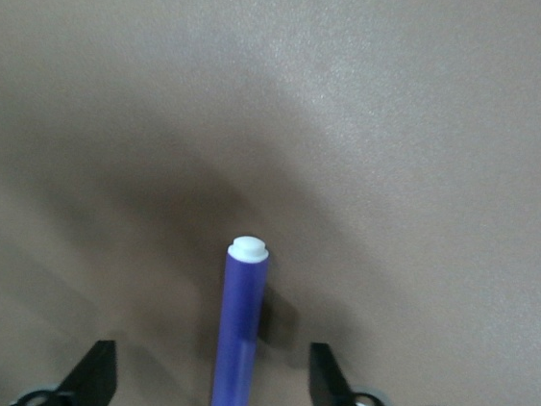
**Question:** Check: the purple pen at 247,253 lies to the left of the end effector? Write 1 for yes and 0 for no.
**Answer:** 0

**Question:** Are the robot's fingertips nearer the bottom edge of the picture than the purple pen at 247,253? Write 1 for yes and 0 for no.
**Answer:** 1

